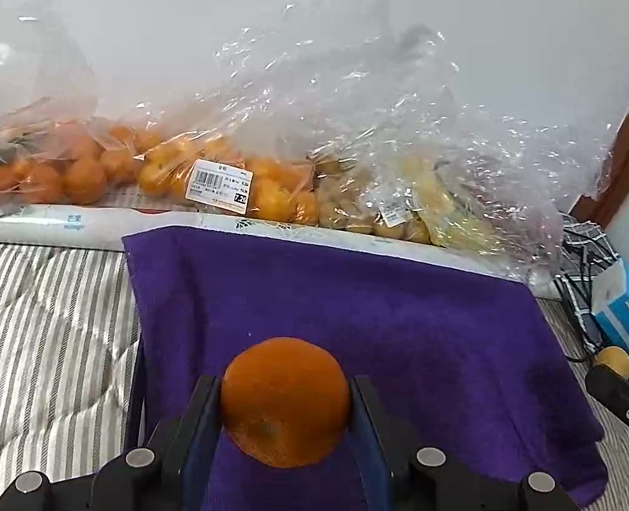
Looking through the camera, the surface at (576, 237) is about 514 millimetres away.
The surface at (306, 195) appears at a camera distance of 343 millimetres.
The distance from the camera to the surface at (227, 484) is 171 millimetres.
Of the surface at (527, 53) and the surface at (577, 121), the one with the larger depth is the surface at (577, 121).
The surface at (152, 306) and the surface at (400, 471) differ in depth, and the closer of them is the surface at (400, 471).
